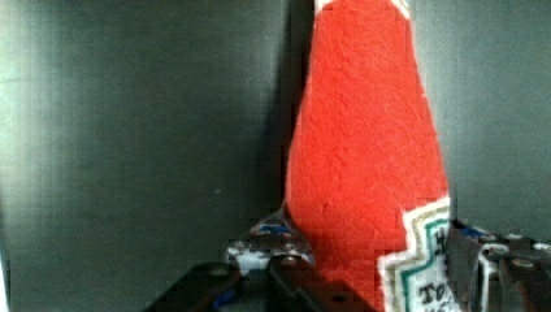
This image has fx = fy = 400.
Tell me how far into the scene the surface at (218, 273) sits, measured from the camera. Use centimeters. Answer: Approximately 10.2 centimeters.
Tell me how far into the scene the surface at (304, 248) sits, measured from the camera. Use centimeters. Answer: Approximately 12.3 centimeters.
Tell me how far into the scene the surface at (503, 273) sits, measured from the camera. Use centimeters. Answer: Approximately 11.0 centimeters.
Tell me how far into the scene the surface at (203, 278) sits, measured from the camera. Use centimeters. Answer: Approximately 10.0 centimeters.
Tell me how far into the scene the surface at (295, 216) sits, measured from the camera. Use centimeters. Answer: Approximately 22.3 centimeters.
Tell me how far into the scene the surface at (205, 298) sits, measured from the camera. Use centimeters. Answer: Approximately 9.2 centimeters.
